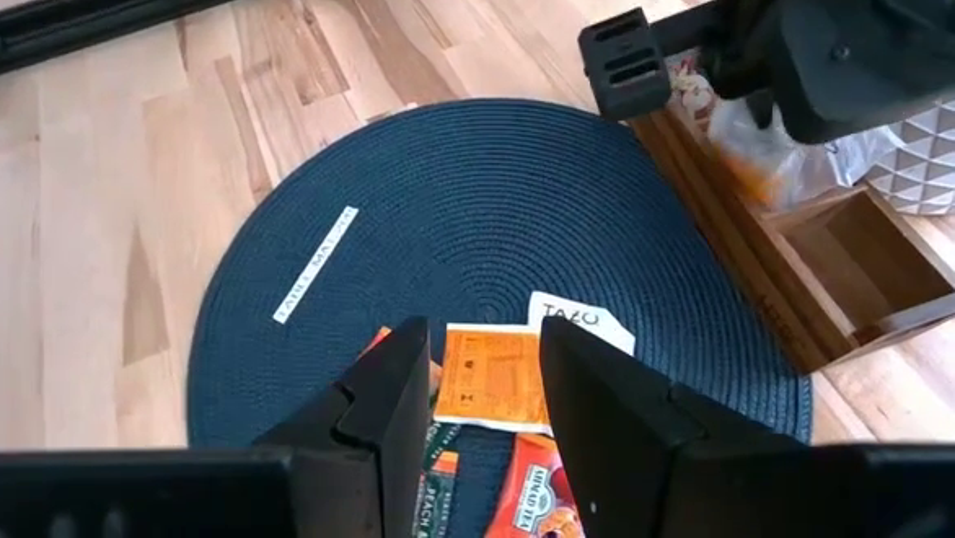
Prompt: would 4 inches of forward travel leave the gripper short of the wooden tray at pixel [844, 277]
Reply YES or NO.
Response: YES

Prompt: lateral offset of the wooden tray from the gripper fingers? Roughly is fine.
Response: 9 inches right

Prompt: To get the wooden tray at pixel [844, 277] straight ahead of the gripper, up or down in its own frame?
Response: down

